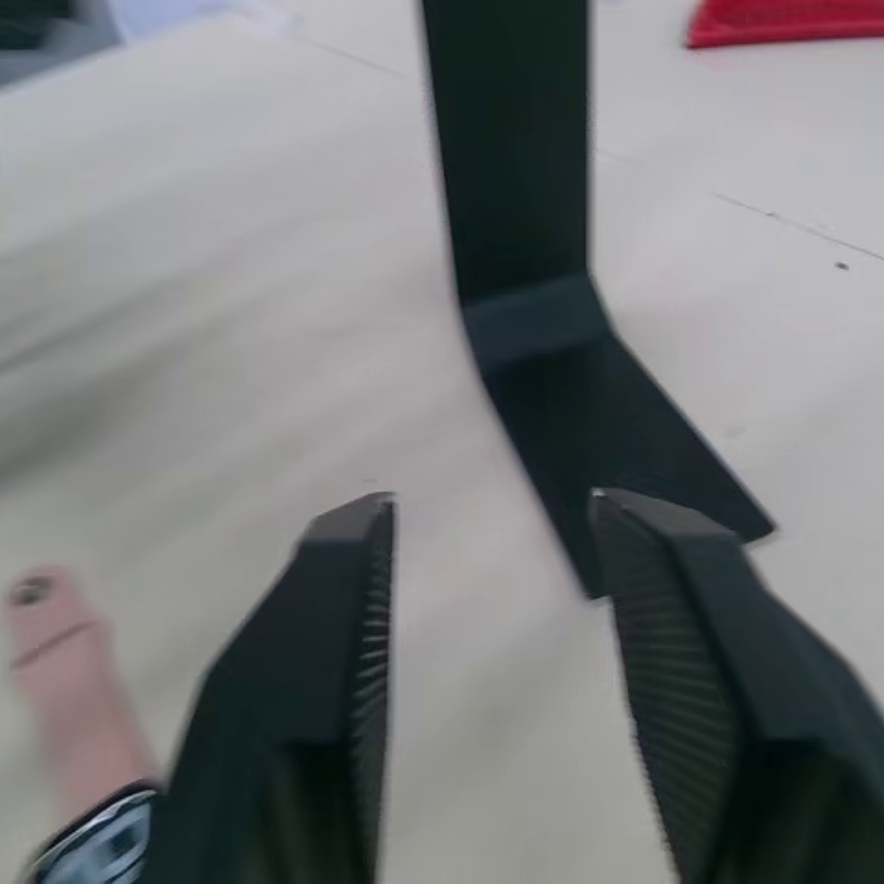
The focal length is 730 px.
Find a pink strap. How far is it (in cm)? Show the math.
Pixel: (67, 689)
Endpoints: (32, 703), (113, 673)
Span in pixels = √((113 - 32)² + (703 - 673)²) = 86 px
Real span ≈ 2.0 cm
Depth = focal length × real span / span in pixels = 730 × 2.0 / 86 = 17.0 cm
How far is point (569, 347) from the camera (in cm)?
22.7
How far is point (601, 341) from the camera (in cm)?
22.7
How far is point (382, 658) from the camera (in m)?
0.073
